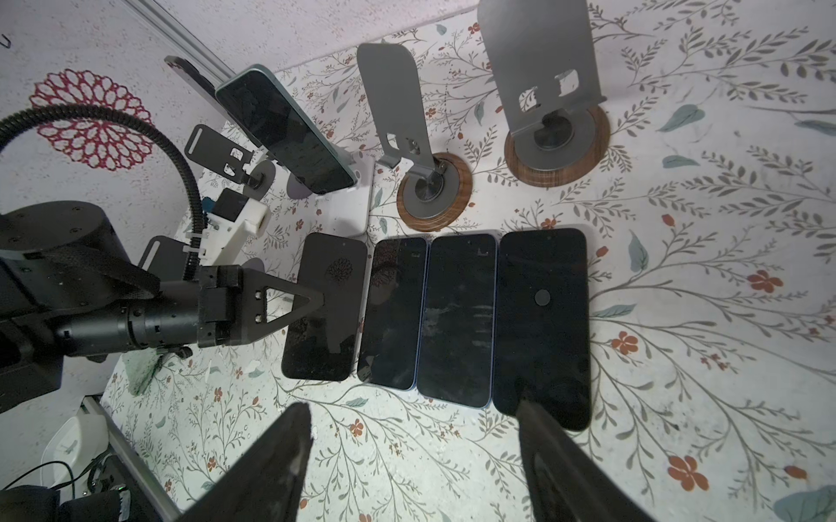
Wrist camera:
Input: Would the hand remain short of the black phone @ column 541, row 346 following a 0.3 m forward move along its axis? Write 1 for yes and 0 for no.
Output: 0
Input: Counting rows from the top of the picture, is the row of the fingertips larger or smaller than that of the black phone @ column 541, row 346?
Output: larger
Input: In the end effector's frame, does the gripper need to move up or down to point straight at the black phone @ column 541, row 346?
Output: down
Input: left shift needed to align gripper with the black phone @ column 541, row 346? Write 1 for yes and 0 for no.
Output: 0
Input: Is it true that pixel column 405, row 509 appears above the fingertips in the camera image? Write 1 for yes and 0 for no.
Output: 0
